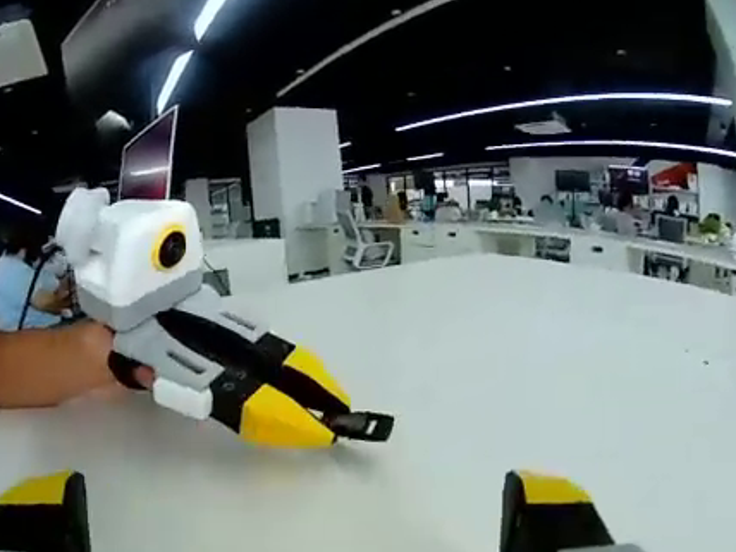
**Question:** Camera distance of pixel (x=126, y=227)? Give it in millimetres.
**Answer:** 152 mm

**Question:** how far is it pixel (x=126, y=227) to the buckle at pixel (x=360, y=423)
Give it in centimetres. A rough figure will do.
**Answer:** 16 cm

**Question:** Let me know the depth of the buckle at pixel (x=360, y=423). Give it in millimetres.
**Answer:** 176 mm

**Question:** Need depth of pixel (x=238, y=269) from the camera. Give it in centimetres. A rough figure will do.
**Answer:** 204 cm

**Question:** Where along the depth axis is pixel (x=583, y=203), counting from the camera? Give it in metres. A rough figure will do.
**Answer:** 4.17 m

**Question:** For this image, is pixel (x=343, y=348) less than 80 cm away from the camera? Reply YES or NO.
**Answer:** YES

